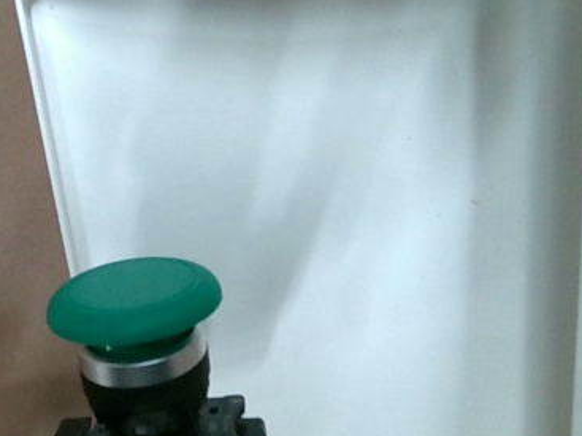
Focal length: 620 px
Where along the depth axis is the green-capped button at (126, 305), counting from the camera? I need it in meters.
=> 0.134
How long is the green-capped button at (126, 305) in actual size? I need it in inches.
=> 1.5
